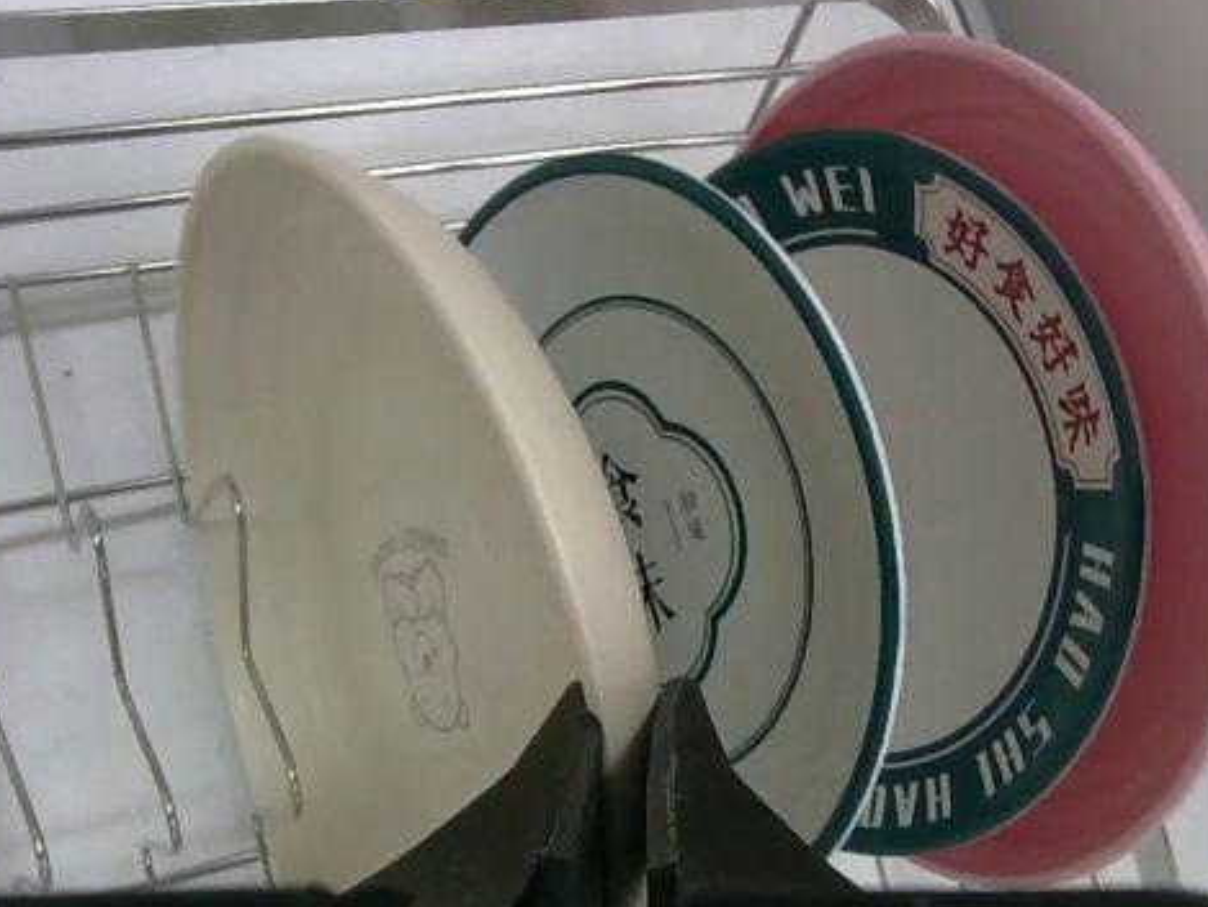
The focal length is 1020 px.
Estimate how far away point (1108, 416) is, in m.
0.195
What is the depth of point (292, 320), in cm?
18.0
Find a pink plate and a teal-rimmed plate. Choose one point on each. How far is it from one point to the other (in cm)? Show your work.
Pink plate: pixel (972, 99), depth ~ 20.1 cm
Teal-rimmed plate: pixel (704, 367), depth ~ 19.8 cm
Difference in the image plane ~ 7.6 cm
Depth difference = 20.1 - 19.8 = 0.3 cm
Total distance = sqrt(difference in the image plane**2 + depth difference**2) = sqrt(7.6**2 + 0.3**2) = 7.6 cm
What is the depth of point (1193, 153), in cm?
38.4
